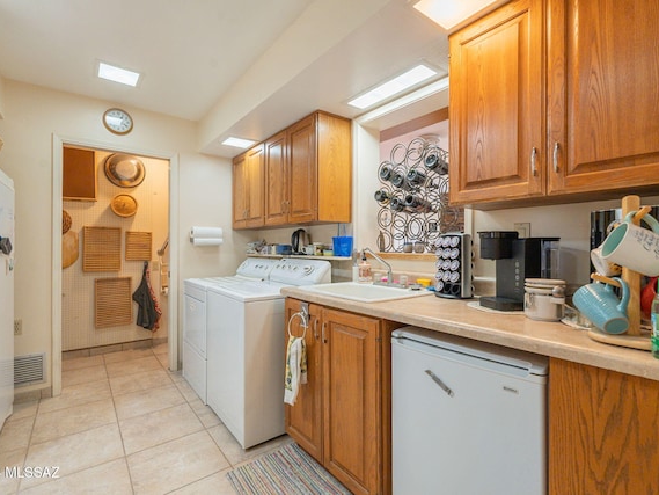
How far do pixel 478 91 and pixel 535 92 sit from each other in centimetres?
25

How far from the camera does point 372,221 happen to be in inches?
99.9

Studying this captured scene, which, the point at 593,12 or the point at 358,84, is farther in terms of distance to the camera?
the point at 358,84

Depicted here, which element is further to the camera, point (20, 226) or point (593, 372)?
point (20, 226)

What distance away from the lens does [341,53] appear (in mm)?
1660

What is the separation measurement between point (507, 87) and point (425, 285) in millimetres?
1117

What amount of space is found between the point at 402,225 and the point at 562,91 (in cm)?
150

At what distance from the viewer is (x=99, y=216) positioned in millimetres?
3757

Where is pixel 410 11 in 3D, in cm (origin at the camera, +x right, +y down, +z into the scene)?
(34, -100, 136)

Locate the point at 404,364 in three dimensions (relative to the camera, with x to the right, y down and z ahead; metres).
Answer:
(0.30, 0.47, 1.29)

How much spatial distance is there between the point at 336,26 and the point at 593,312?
1608mm

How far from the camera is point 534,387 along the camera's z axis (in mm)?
914

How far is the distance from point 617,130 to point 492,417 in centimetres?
99

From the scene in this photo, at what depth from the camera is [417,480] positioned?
1240mm

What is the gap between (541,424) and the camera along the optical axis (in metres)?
0.90

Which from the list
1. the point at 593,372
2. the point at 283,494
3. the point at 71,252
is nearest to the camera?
the point at 593,372

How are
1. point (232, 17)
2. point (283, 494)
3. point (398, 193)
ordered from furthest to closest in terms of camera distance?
point (398, 193) > point (232, 17) > point (283, 494)

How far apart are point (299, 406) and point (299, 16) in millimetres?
2252

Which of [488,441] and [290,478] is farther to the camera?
[290,478]

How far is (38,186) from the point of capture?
265cm

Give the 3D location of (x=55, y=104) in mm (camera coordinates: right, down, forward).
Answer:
(-2327, -1208, 2727)

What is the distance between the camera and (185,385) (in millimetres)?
2887

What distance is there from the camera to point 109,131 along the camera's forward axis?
9.67 ft
